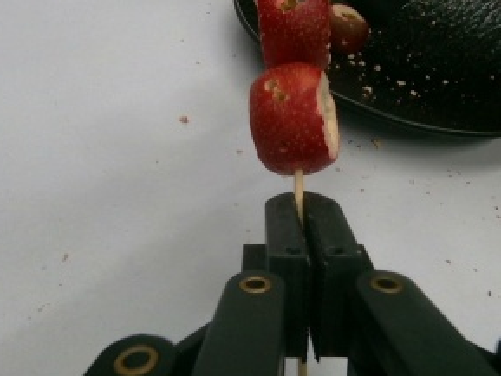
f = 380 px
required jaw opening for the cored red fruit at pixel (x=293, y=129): 2.0 cm
